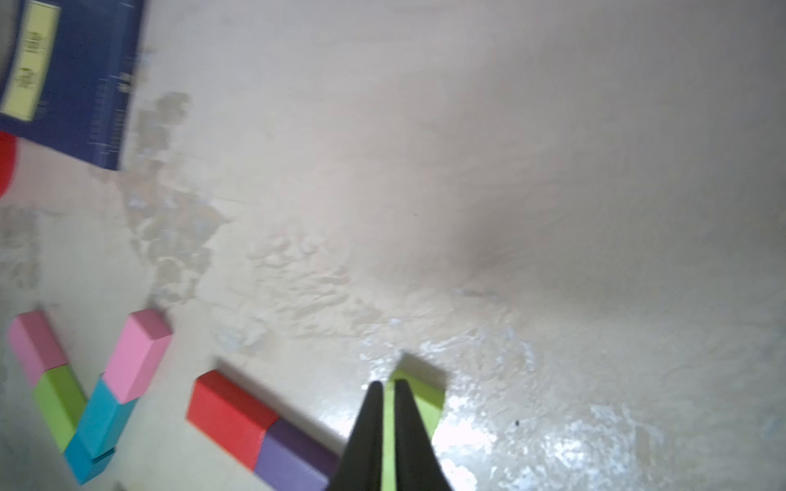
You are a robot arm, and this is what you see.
Before approaching the purple block near (296, 464), the arm must first move 0.055m to the left and 0.091m down.
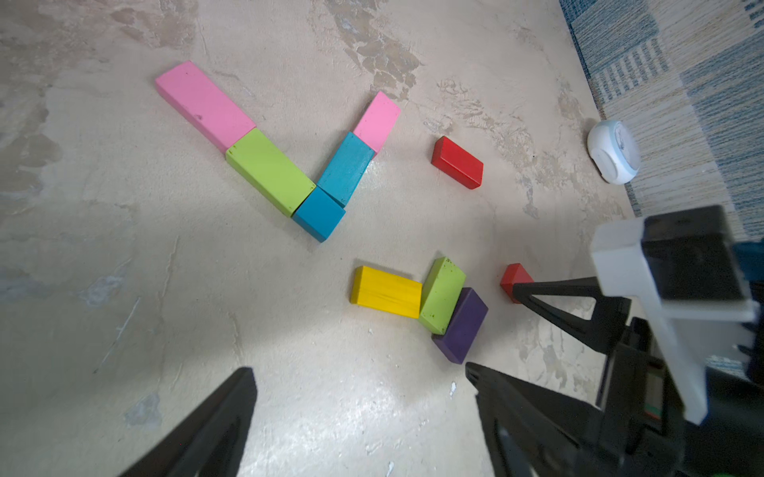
Before approaching the teal block near (351, 159), the arm must first move 0.016m to the left and 0.036m up.
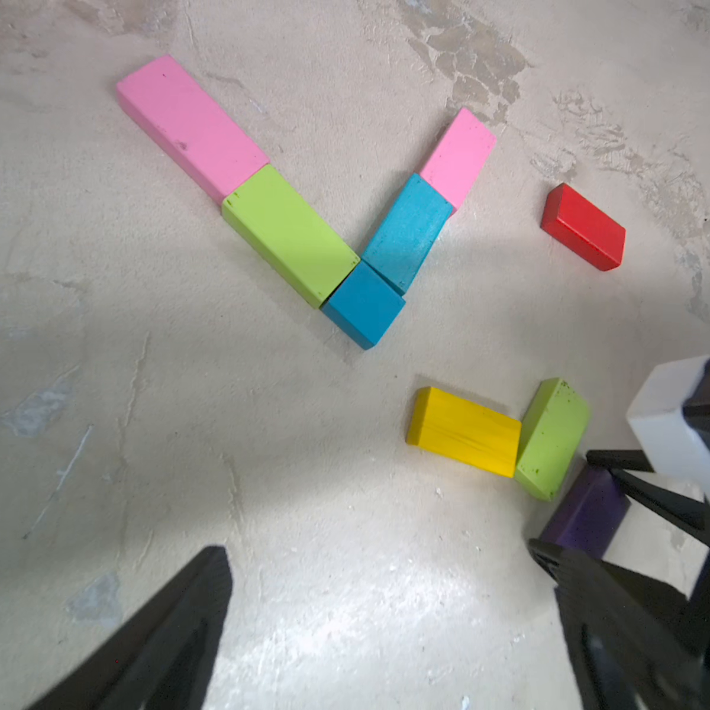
Before approaching the teal block near (406, 235), the arm must first move 0.004m to the right and 0.042m up.
